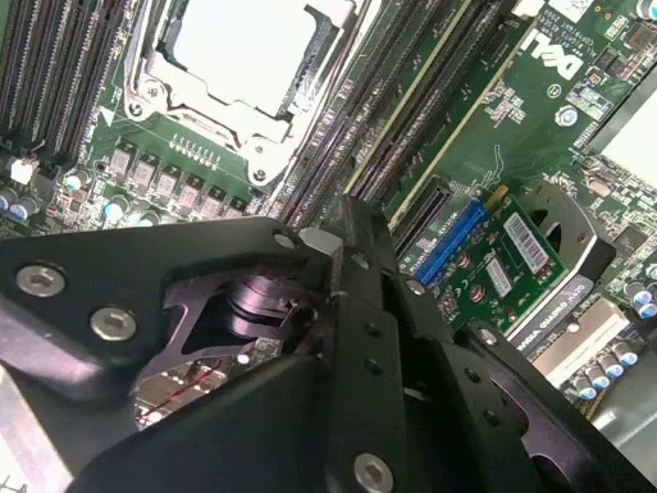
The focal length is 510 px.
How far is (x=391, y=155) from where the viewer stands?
207 mm

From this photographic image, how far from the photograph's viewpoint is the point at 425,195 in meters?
0.215

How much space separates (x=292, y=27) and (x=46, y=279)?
5.45 inches

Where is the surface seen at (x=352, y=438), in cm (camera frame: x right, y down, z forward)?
(0.3, 2.6, 6.9)

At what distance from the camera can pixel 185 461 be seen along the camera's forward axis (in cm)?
6.2

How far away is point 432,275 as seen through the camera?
225 millimetres

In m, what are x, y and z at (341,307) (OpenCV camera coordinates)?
(0.002, 0.012, 0.099)

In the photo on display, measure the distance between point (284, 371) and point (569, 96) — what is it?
0.547 feet

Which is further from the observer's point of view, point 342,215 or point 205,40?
point 205,40

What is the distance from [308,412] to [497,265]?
124mm

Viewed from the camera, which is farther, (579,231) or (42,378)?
(579,231)

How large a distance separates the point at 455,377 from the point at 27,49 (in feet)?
0.650

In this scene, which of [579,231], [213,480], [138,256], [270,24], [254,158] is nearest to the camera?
[213,480]

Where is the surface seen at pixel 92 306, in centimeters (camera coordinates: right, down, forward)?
(-3.4, 0.9, 7.3)

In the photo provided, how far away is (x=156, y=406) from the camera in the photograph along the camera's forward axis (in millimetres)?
229

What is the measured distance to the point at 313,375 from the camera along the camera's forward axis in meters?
0.086

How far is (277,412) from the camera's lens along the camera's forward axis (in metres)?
0.076

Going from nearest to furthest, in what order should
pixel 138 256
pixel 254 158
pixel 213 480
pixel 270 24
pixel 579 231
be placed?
pixel 213 480, pixel 138 256, pixel 579 231, pixel 270 24, pixel 254 158

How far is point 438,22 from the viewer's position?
18.1 cm

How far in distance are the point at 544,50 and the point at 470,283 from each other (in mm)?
90

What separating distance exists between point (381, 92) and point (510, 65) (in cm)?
4.9

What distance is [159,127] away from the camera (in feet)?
0.679

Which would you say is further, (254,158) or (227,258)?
(254,158)
